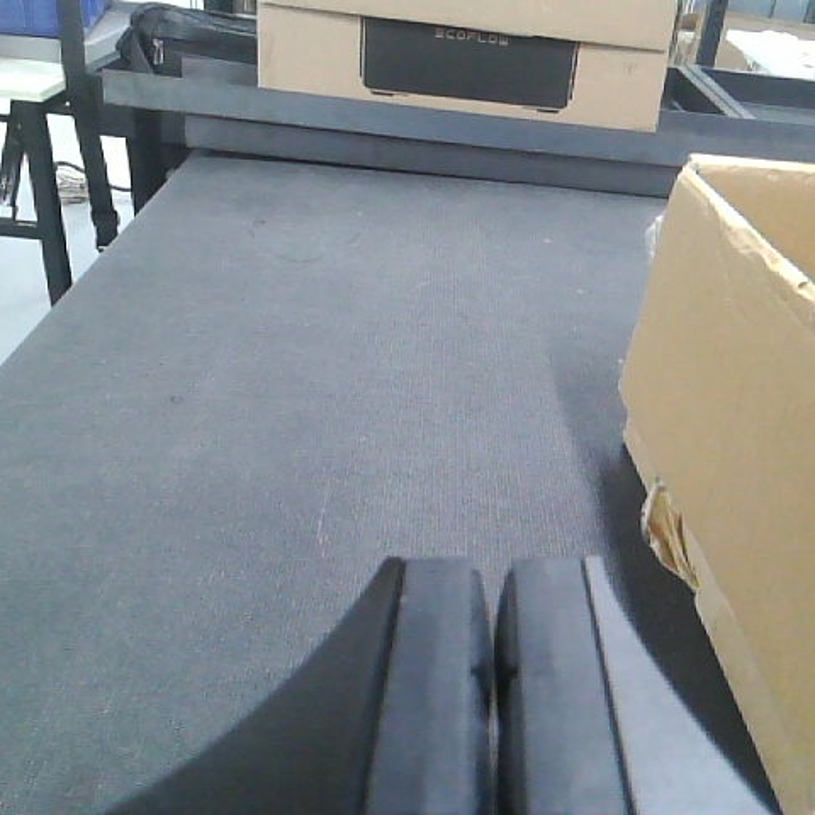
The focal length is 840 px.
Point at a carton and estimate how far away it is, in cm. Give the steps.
Location: (564, 60)
Edges: (258, 65), (666, 65)
Size in the image = 666 - 258 = 408 px
True size ≈ 50.7 cm
Distance = focal length × true size / size in the image = 840 × 50.7 / 408 = 104.4 cm
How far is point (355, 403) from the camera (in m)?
0.600
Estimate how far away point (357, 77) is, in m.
1.045
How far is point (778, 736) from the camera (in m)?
0.353
